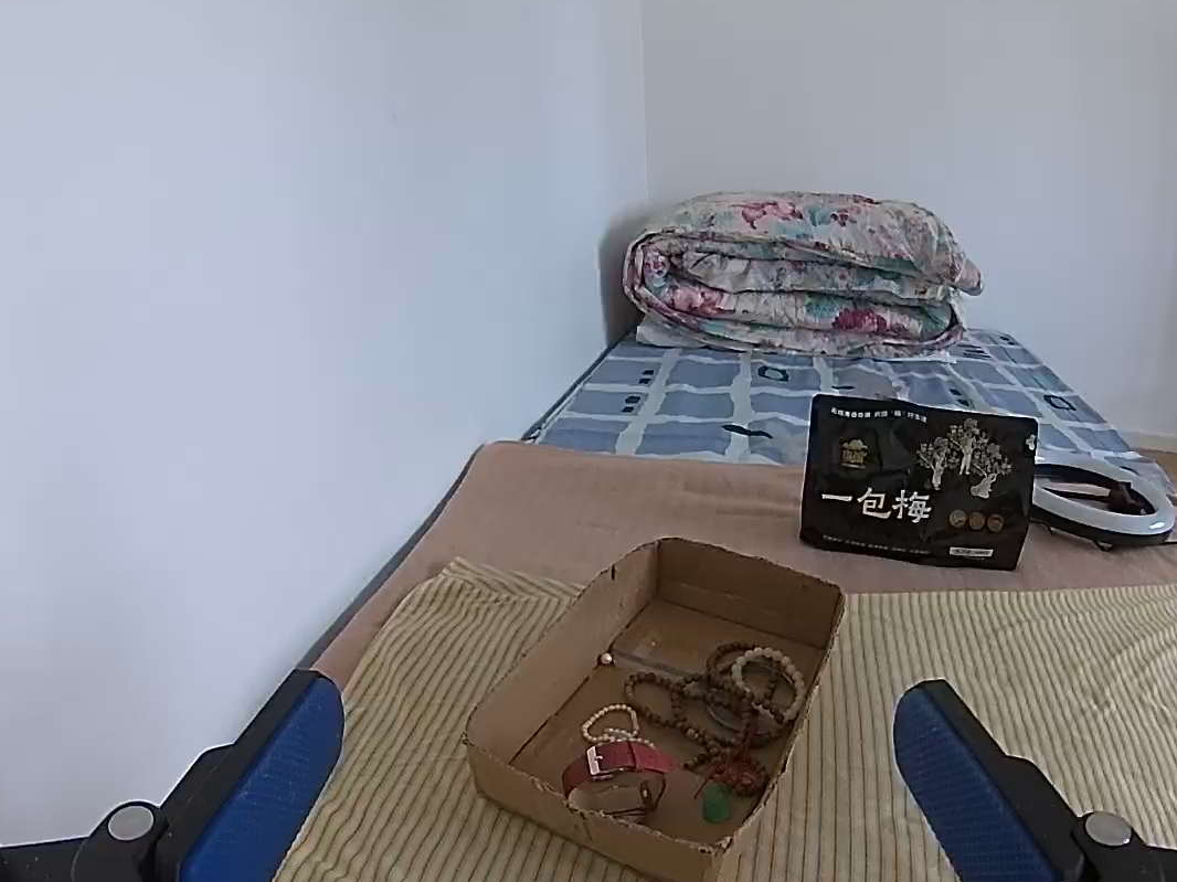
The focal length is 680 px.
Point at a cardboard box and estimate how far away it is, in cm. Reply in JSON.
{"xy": [667, 602], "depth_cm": 56.7}
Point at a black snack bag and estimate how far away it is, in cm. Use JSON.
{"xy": [907, 482], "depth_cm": 61.8}
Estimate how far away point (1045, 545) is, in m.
0.64
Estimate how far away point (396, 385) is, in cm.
64.8
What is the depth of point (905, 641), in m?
0.51
